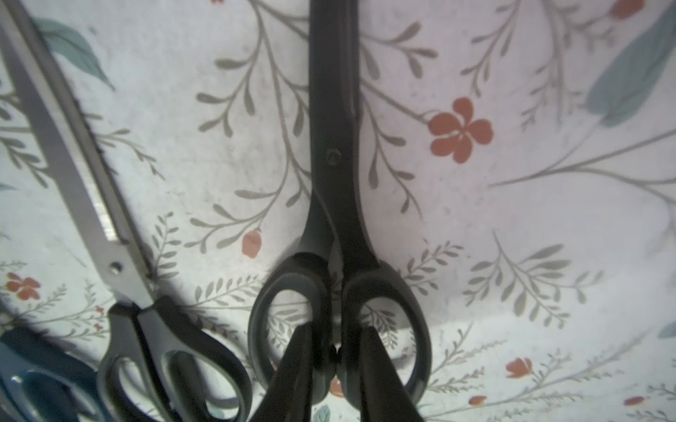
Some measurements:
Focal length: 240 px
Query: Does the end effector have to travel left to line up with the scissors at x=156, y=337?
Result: yep
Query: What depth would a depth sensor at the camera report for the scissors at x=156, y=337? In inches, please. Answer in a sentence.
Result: It's about 3.7 in away.
